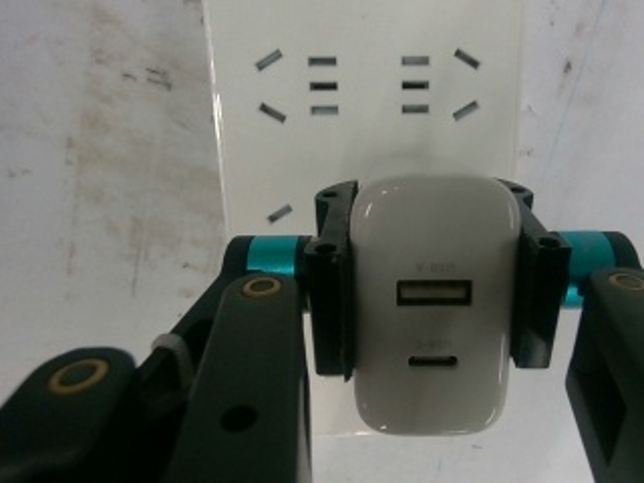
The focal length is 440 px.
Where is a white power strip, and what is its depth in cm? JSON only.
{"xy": [367, 85], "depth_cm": 12.0}
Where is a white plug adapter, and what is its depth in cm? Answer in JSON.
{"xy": [435, 224], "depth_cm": 8.6}
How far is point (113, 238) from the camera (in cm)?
15.6
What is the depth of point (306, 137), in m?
0.123
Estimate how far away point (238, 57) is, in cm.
11.7
